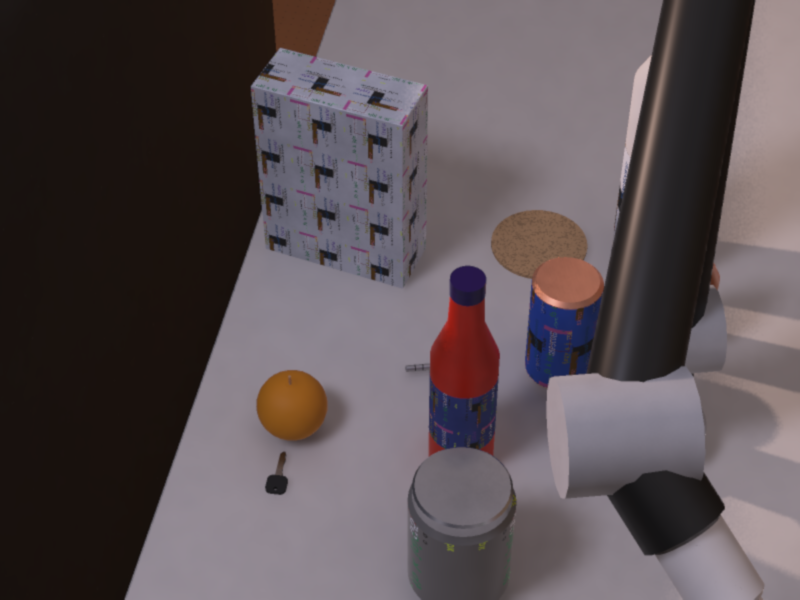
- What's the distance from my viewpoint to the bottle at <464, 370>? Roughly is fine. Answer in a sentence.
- By my estimate, the bottle at <464, 370> is 130 cm from the camera.
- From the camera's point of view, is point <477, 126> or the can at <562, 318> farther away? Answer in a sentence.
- In terms of distance to the camera, between the can at <562, 318> and point <477, 126> the larger belongs to point <477, 126>.
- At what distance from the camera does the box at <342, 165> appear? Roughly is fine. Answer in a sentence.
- The camera sees the box at <342, 165> at a depth of 148 cm.
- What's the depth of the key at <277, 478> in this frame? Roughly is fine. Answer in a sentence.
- Looking through the camera, the key at <277, 478> is about 140 cm away.
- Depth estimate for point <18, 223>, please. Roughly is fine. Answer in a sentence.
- In this image, the depth of point <18, 223> is roughly 164 cm.
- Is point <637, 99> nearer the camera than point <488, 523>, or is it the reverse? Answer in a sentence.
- Between point <637, 99> and point <488, 523>, the lens is nearest to point <488, 523>.
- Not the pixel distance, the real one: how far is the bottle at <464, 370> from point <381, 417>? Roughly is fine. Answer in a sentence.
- The direct distance between the bottle at <464, 370> and point <381, 417> works out to 18 cm.
